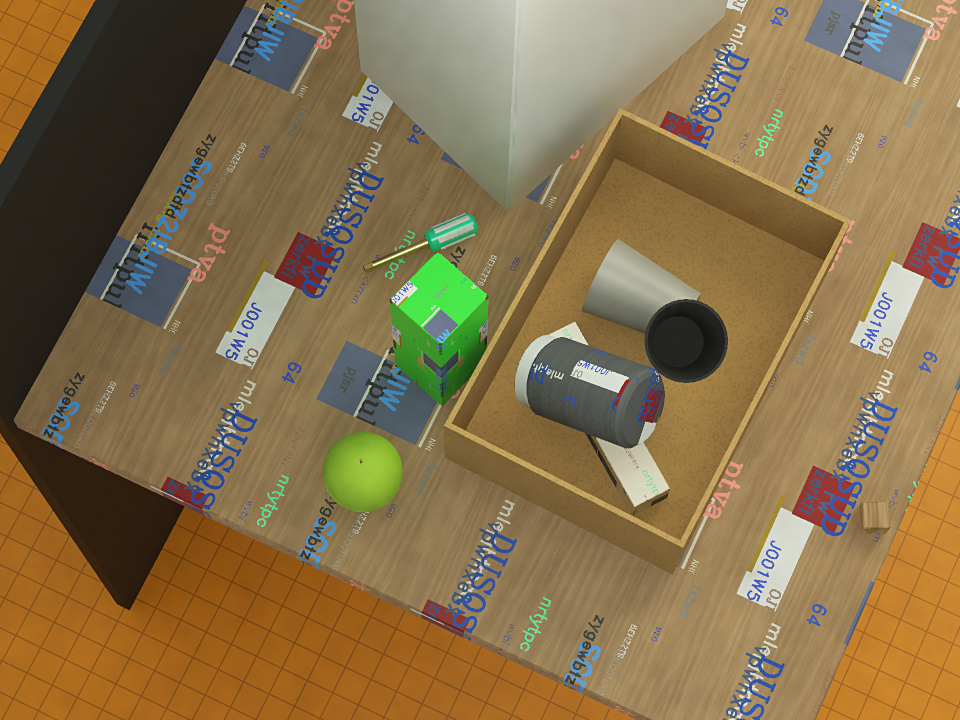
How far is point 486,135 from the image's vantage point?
2.386m

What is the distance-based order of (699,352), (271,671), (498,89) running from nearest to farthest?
1. (498,89)
2. (699,352)
3. (271,671)

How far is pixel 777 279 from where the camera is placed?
2.497 metres

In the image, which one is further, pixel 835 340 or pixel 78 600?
pixel 78 600

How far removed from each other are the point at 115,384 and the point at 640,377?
1.817 ft

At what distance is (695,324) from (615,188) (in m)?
0.206

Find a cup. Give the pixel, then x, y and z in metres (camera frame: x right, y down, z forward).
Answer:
(632, 288), at (0.154, -0.072, 2.411)

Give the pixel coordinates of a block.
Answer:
[873,517]

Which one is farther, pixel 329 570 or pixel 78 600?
pixel 78 600

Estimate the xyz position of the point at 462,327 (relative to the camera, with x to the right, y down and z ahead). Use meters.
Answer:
(-0.017, -0.031, 2.279)

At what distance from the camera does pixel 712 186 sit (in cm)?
247.5

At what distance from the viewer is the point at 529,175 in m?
2.474

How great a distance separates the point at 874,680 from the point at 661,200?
1.062 meters

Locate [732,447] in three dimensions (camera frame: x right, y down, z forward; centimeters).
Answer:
(24.5, 8.5, 232.1)

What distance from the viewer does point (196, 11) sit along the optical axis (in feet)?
7.998

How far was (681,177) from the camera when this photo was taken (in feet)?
8.184

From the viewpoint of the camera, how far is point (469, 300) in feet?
7.450

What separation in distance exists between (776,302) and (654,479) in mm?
245

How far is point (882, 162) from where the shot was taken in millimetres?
2541
